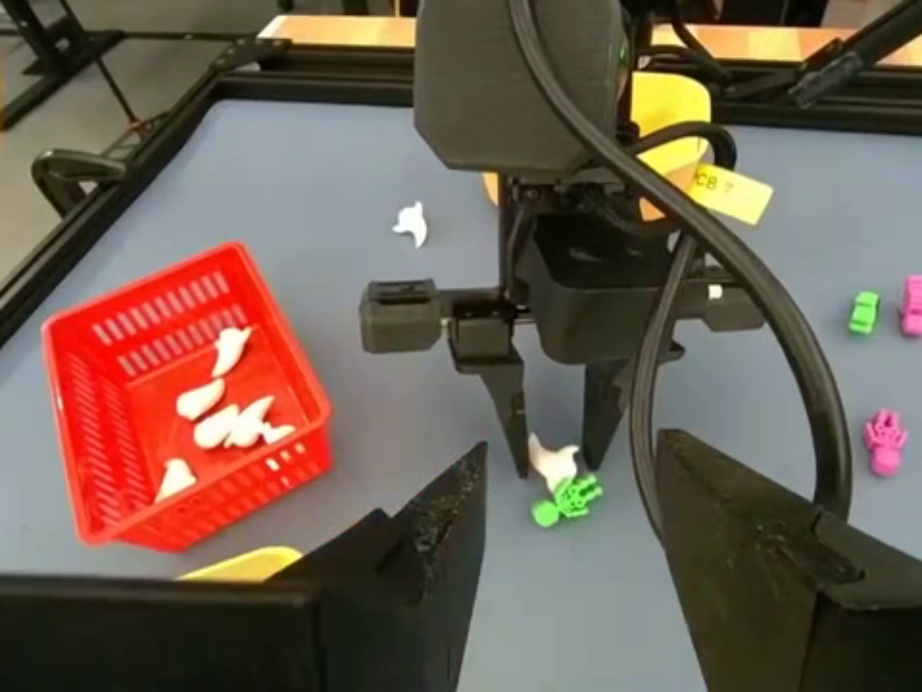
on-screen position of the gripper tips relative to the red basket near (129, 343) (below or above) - below
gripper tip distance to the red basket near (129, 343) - 336mm
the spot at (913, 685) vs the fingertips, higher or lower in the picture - lower
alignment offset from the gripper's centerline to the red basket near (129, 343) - 225mm to the left, 62mm down
